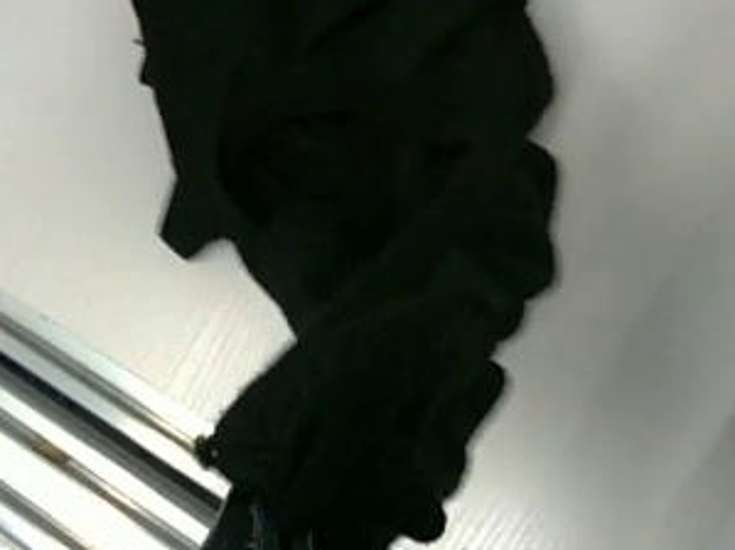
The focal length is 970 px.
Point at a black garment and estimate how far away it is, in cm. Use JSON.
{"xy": [350, 69], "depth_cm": 39.7}
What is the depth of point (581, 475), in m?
0.39
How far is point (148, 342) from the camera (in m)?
0.44
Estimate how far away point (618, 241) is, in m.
0.39
